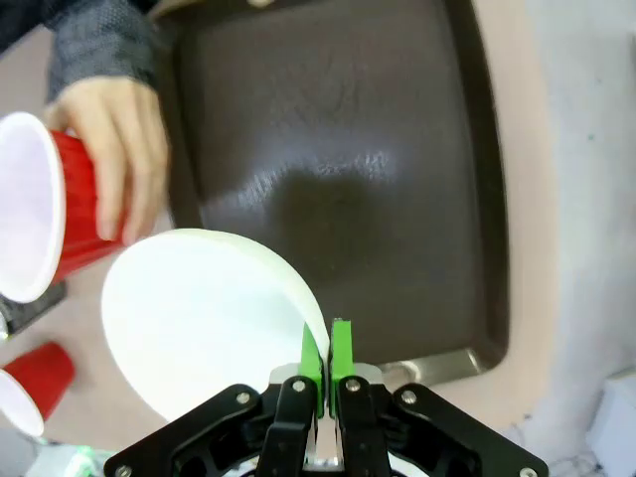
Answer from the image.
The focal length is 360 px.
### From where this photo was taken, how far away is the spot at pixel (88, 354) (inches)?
Approximately 14.9 inches.

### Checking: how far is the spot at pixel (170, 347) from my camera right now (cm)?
I'd estimate 16.7 centimetres.

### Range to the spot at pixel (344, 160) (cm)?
Roughly 29.6 centimetres.

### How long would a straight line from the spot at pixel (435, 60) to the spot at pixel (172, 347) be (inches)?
About 11.4 inches apart.

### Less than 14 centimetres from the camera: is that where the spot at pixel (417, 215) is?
Nope.

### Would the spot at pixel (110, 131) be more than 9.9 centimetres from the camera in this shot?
Yep.

